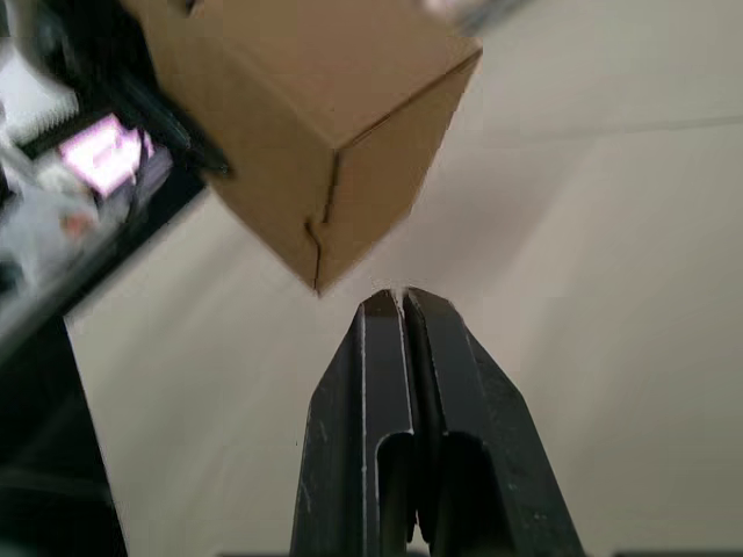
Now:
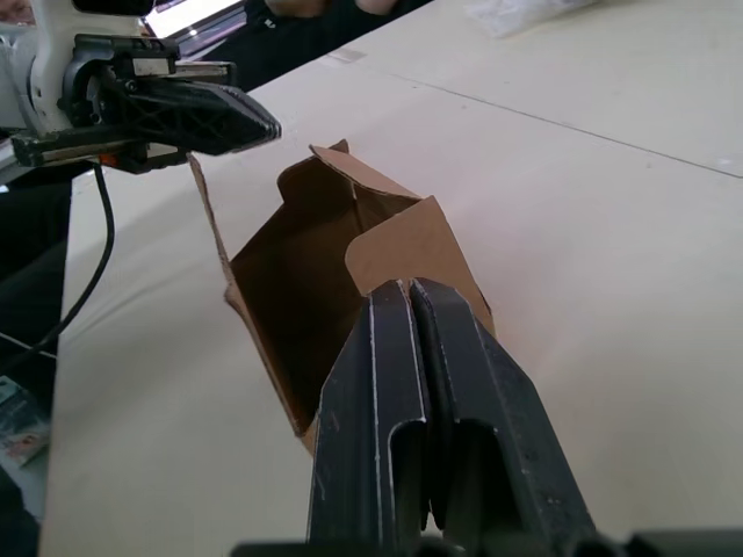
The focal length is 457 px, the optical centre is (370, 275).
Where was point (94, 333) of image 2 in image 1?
[135, 403]
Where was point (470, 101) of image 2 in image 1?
hidden
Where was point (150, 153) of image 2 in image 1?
moved
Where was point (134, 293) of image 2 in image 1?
[157, 362]
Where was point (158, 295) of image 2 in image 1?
[179, 356]
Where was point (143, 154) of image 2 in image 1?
moved
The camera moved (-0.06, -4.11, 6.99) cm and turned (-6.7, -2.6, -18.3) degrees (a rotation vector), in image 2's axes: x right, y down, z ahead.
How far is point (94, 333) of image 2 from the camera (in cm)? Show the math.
In image 1: (135, 403)
Lens distortion: small
Without the rotation = (135, 403) rotated by (6.7, 2.6, 18.3) degrees = (145, 272)
Parallax in y = 272 - 333 = -61 px
Pixels from centre = 272 - 275 = -3 px
Depth = (focal length · move down - pixels from centre · move ahead) / parallax = (457 · (-4.11) - (-3) · 6.99) / (-61) = (-1878.27 - (-20.97)) / (-61) = -1857.3 / (-61) = 30.4 cm
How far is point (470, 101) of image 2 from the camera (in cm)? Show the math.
In image 1: hidden, so can't triangulate
Estimated depth ≈ 37.7 cm
